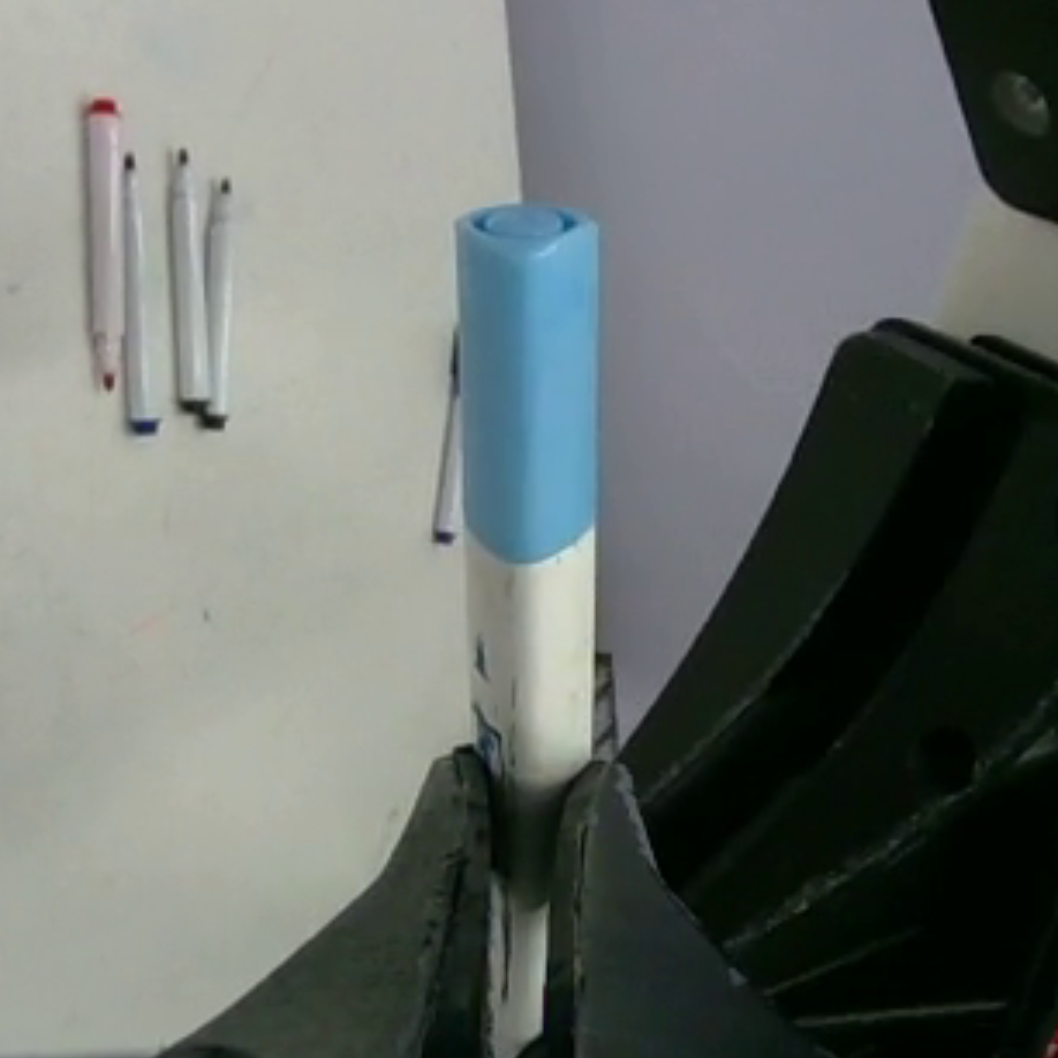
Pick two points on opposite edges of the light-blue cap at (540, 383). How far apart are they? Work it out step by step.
True size ≈ 1.1 cm
Endpoints: (461, 383), (596, 383)
Apparent size = 596 − 461 = 135 px
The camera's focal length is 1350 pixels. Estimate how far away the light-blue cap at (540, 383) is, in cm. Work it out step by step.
Distance from the camera = focal length × true size ÷ apparent size = 1350 × 1.1 ÷ 135 = 11.0 cm
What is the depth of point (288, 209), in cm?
51.0
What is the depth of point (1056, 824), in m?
0.164
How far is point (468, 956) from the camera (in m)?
0.094
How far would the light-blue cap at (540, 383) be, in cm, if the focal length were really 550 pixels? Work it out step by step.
Distance from the camera = focal length × true size ÷ apparent size = 550 × 1.1 ÷ 135 = 4.5 cm
